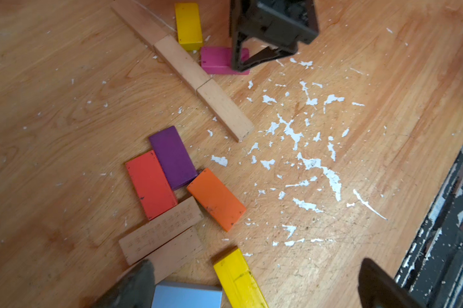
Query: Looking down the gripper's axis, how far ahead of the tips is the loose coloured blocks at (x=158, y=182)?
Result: 4.7 in or so.
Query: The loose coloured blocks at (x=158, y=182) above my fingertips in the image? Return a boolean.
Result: True.
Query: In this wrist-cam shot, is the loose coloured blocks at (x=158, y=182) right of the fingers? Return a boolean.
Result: False
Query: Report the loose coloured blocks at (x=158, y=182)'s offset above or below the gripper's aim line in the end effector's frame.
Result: Go 1.6 in down.
